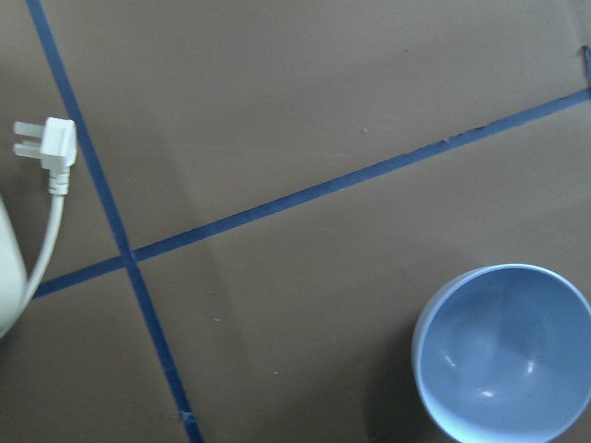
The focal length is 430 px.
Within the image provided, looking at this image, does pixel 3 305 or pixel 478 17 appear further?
pixel 478 17

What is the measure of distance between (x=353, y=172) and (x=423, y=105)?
0.08 metres

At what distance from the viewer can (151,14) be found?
33.0 cm

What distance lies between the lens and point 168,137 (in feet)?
1.09

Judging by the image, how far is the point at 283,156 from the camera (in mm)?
340

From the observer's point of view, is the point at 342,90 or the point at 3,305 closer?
the point at 3,305

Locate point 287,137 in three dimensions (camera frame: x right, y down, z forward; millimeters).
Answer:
(-7, -69, 339)

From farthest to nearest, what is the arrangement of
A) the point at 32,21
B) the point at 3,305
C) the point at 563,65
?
the point at 563,65 → the point at 32,21 → the point at 3,305

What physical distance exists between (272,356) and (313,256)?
0.286 ft

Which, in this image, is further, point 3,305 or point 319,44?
point 319,44

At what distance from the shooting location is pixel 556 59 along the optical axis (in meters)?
0.35

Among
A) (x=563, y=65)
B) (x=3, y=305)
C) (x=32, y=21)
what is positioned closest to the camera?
(x=3, y=305)

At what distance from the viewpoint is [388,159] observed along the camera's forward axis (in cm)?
34.5

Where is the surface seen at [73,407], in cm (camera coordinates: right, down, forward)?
(-17.5, 14.4, 33.6)

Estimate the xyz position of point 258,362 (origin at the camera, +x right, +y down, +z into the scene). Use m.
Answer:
(-0.030, 0.111, 0.344)

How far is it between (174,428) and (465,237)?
28.1 cm

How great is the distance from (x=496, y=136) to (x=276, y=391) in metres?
0.27

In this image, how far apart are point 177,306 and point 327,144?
0.17m

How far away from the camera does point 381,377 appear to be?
13.83 inches

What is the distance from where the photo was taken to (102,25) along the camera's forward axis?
1.076 feet

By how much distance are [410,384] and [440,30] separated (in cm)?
28.8

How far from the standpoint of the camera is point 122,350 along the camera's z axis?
0.34 m

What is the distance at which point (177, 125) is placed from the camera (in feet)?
1.09
